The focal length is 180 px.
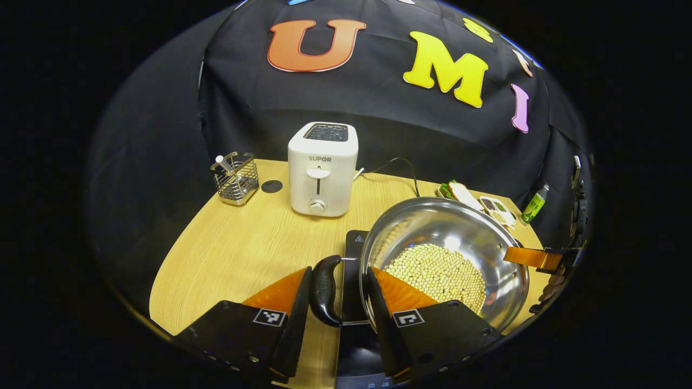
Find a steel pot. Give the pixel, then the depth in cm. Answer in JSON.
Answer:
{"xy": [451, 237], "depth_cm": 23.1}

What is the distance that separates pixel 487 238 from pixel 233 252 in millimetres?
419

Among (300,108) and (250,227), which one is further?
(300,108)

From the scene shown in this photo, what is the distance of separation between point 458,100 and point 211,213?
2.662 feet

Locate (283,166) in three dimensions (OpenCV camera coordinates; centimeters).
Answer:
(-18.0, -10.3, 47.9)

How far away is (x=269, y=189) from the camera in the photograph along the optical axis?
1.232ft

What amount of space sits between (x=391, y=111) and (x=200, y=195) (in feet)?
2.422

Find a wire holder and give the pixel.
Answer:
[235,177]

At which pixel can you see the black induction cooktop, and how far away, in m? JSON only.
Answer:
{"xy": [354, 244], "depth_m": 0.238}

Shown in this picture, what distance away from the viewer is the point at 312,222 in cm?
31.8

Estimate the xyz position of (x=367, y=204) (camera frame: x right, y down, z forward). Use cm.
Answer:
(5.2, 2.0, 39.4)

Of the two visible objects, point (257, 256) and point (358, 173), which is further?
point (358, 173)

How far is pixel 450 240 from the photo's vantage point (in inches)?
9.06

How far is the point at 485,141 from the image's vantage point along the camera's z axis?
48.8 cm

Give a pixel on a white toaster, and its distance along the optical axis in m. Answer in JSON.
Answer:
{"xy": [323, 167], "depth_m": 0.256}

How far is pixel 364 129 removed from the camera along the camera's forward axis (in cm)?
48.8

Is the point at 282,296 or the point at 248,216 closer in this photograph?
the point at 282,296

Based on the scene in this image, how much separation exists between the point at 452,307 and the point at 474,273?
0.202m

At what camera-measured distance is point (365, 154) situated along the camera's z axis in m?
0.539

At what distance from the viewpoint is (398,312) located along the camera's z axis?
70mm

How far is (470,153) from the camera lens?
53.0 centimetres
